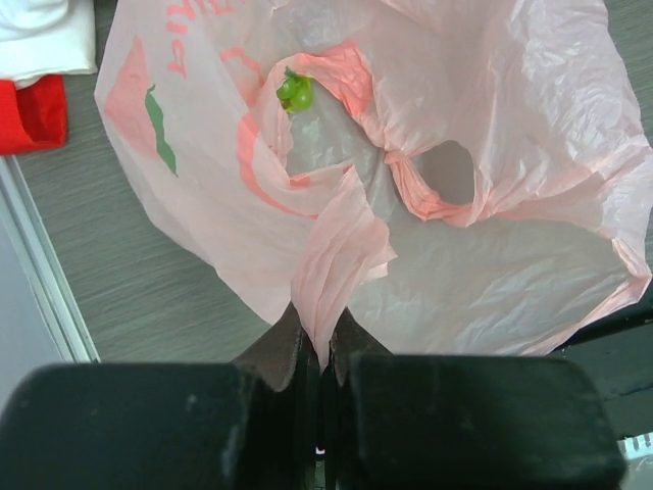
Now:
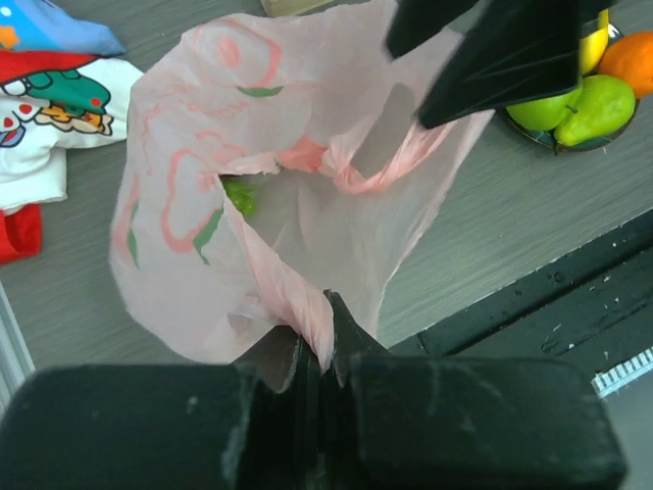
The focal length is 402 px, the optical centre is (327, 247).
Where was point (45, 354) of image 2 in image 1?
[78, 270]
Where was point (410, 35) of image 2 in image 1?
out of view
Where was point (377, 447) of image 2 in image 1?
on the gripper
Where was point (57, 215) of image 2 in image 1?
[86, 94]
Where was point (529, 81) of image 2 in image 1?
moved
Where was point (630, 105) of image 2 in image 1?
out of view
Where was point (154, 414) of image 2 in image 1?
on the gripper
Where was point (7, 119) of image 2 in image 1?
out of view
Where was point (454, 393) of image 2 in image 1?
on the gripper
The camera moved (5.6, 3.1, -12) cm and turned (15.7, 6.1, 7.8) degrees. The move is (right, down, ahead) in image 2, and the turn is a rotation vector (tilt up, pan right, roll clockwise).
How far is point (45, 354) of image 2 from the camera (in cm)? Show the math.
Same point in image 1: (78, 270)
Lens distortion: small
With the camera's turn undone = (78, 270) rotated by (-15.7, -6.1, -7.8) degrees = (8, 435)
Shift in y = 435 - 354 = 81 px
Pixels from centre = 435 - 247 = 188 px
Depth = (focal length * move down - pixels from centre * move ahead) / shift = (402 * 3.1 - 188 * (-12)) / 81 = (1246.2 - (-2256)) / 81 = 3502.2 / 81 = 43.2 cm
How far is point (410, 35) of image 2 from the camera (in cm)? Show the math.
Same point in image 1: out of view, so can't triangulate
Depth ~ 24.4 cm
